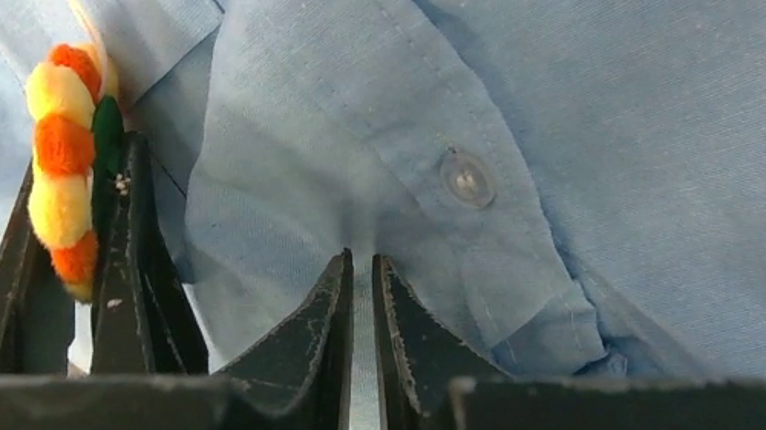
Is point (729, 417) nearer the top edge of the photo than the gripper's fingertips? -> No.
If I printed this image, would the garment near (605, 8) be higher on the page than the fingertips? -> Yes.
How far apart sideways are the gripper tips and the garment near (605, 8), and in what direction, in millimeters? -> 34 mm to the right.
